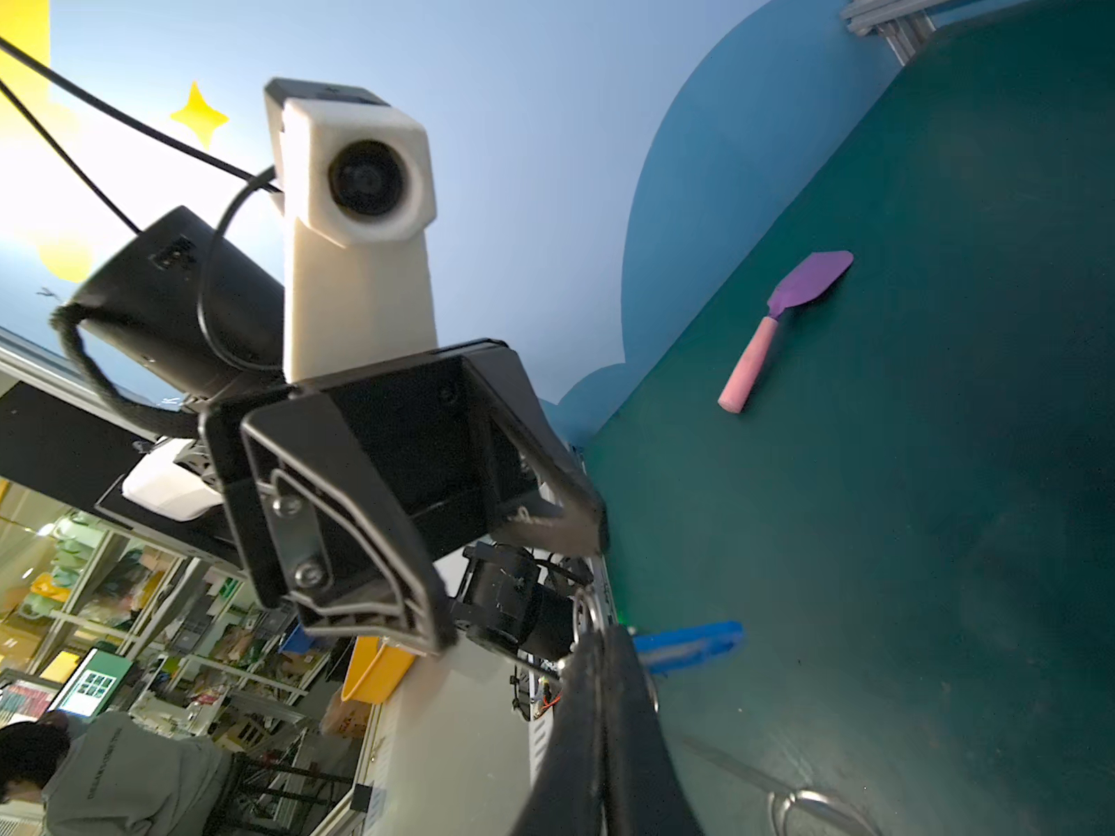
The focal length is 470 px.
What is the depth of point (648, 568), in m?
0.487
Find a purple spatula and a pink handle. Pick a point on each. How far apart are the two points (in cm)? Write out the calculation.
Purple spatula: pixel (819, 271), depth ≈ 50.7 cm
Pink handle: pixel (749, 364), depth ≈ 49.6 cm
Gap in the image plane ≈ 12.2 cm
Depth gap = 50.7 - 49.6 = 1.1 cm
Total distance = √(gap in the image plane² + depth gap²) = √(12.2² + 1.1²) = 12.2 cm
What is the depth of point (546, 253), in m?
0.663
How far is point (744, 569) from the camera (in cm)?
39.5
